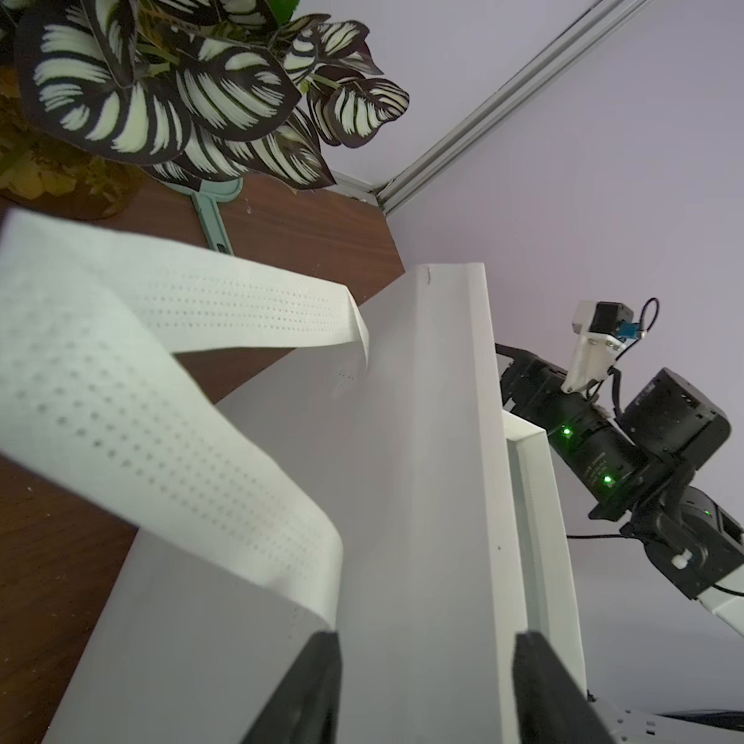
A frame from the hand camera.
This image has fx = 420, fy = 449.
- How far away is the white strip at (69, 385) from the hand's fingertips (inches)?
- 3.2 in
